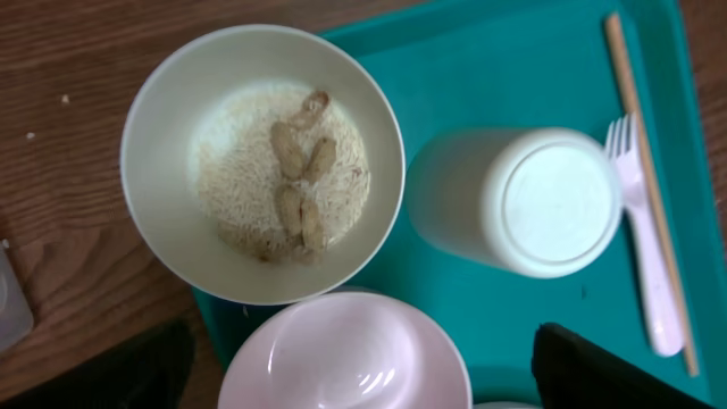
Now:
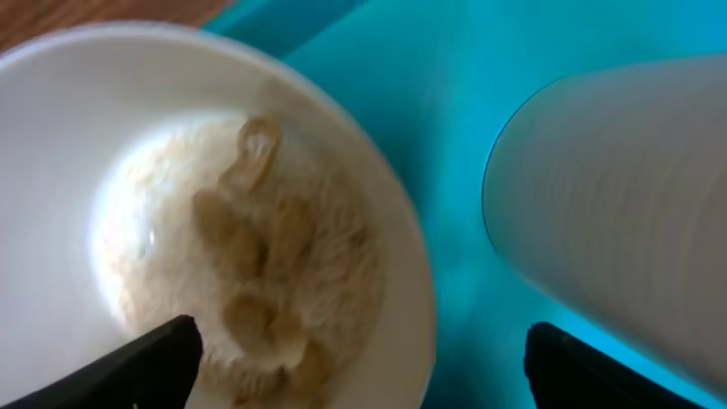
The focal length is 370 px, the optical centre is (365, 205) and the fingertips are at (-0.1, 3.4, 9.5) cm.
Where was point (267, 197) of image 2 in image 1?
[313, 135]
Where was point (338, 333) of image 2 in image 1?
[336, 222]
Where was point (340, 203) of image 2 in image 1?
[352, 150]
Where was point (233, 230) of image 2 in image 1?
[293, 148]
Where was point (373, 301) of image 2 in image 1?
[361, 206]
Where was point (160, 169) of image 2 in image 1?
[248, 108]
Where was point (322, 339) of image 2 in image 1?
[326, 223]
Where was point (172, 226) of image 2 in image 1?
[249, 141]
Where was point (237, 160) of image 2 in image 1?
[300, 112]
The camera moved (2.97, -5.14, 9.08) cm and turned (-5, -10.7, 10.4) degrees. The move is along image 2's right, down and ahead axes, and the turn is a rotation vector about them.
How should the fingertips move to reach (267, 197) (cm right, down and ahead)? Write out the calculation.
Match in image 1: (313, 135)
Lens distortion: small
With the camera's turn undone = (313, 135) rotated by (5, 10.7, -10.4) degrees = (367, 106)
Shift in x = 367 - 267 = 100 px
Pixels from centre = 367 - 365 = 2 px
Depth = (focal length × move right - pixels from centre × move ahead) / shift = (370 × 2.97 - 2 × 9.08) / 100 = (1098.9 - 18.16) / 100 = 1080.74 / 100 = 10.8 cm
Right of the camera = (x - centre x) × depth / focal length = (267 - 365) × 10.8 / 370 = -2.9 cm
Down from the camera = (y - centre y) × depth / focal length = (197 - 205) × 10.8 / 370 = -0.2 cm
From the fingertips = (right, down, depth) - fingertips = (-2.9, -0.2, 10.8) - (-0.1, 3.4, 9.5) = (-2.8, -3.6, 1.3) cm
Between the fingers? no
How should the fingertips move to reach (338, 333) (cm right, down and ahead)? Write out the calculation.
Match in image 1: (336, 222)
Lens distortion: small
With the camera's turn undone = (336, 222) rotated by (5, 10.7, -10.4) degrees = (406, 188)
Shift in y = 188 - 333 = -145 px
Pixels from centre = 188 - 205 = -17 px
Depth = (focal length × move down - pixels from centre × move ahead) / shift = (370 × (-5.14) - (-17) × 9.08) / (-145) = (-1901.8 - (-154.36)) / (-145) = -1747.44 / (-145) = 12.1 cm
Right of the camera = (x - centre x) × depth / focal length = (338 - 365) × 12.1 / 370 = -0.9 cm
Down from the camera = (y - centre y) × depth / focal length = (333 - 205) × 12.1 / 370 = 4.2 cm
From the fingertips = (right, down, depth) - fingertips = (-0.9, 4.2, 12.1) - (-0.1, 3.4, 9.5) = (-0.8, 0.8, 2.6) cm
Between the fingers? no
